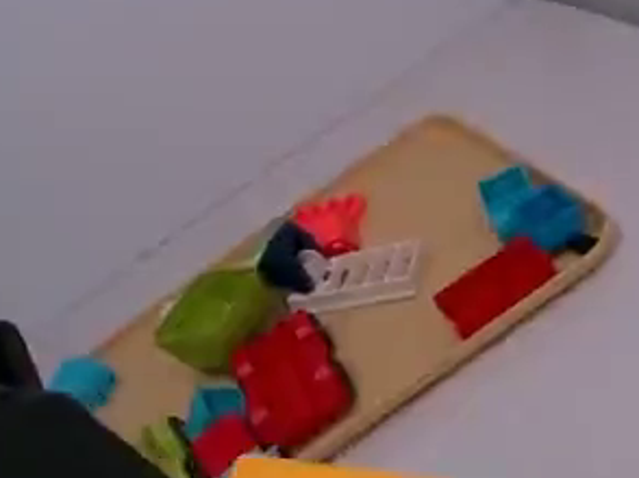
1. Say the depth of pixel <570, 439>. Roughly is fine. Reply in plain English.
The photo places pixel <570, 439> at a depth of 39 centimeters.
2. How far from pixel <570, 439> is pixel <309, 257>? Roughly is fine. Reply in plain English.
Pixel <570, 439> lies at a distance from pixel <309, 257> of about 24 centimeters.
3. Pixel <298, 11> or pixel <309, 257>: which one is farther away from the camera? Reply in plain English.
Between pixel <298, 11> and pixel <309, 257>, the more distant from the lens is pixel <298, 11>.
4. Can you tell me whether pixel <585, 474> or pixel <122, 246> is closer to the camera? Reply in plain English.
Out of pixel <585, 474> and pixel <122, 246>, closest to the camera is pixel <585, 474>.
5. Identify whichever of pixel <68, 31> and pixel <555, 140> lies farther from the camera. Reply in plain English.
Comparing pixel <555, 140> and pixel <68, 31>, the more distant object is pixel <68, 31>.
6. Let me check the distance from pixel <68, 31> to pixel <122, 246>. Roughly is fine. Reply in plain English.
The distance separating pixel <68, 31> and pixel <122, 246> is roughly 20 centimeters.
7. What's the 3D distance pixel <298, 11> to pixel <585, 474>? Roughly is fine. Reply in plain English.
Between pixel <298, 11> and pixel <585, 474>, the distance is 52 centimeters.
